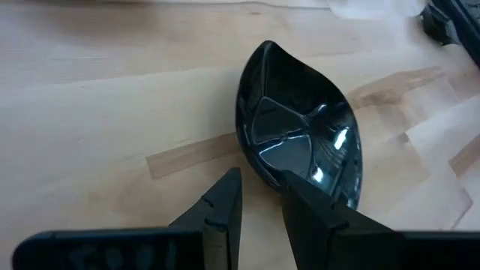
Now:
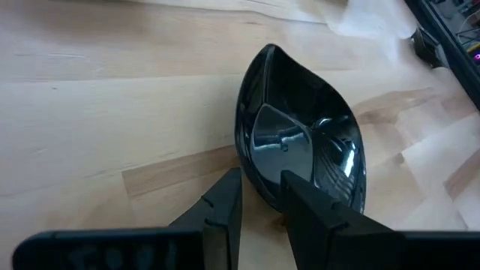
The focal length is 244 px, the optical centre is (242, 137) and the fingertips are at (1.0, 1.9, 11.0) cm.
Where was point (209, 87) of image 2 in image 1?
[217, 78]
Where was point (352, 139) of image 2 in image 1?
[347, 124]
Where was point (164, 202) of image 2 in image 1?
[184, 181]
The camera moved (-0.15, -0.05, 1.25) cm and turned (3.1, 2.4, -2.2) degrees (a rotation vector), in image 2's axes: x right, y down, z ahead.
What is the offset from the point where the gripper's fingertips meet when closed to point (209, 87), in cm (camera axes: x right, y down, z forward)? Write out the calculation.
Same point in image 1: (217, 78)
Lens distortion: small
Without the rotation = (217, 78) rotated by (-3.1, -2.4, 2.2) degrees = (209, 90)
Disparity in y = 90 - 87 = 3 px, too small to triangulate
Depth by eye ~ 13.7 cm
Right of the camera = (x - centre x) * depth / focal length = (209 - 242) * 13.7 / 244 = -1.9 cm
Down from the camera = (y - centre y) * depth / focal length = (87 - 137) * 13.7 / 244 = -2.8 cm
From the fingertips = (right, down, depth) - fingertips = (-1.9, -2.8, 13.7) - (1.0, 1.9, 11.0) = (-2.9, -4.7, 2.7) cm
Would the fingertips close on that exact spot? no
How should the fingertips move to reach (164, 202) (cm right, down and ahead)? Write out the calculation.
Same point in image 1: (184, 181)
Lens distortion: small
Without the rotation = (184, 181) rotated by (-3.1, -2.4, 2.2) degrees = (170, 193)
Disparity in y = 193 - 202 = -9 px, too small to triangulate
Depth by eye ~ 10.0 cm
Right of the camera = (x - centre x) * depth / focal length = (164 - 242) * 10.0 / 244 = -3.2 cm
Down from the camera = (y - centre y) * depth / focal length = (202 - 137) * 10.0 / 244 = 2.7 cm
From the fingertips = (right, down, depth) - fingertips = (-3.2, 2.7, 10.0) - (1.0, 1.9, 11.0) = (-4.2, 0.8, -1.0) cm
Would the fingertips close on that exact spot? maybe
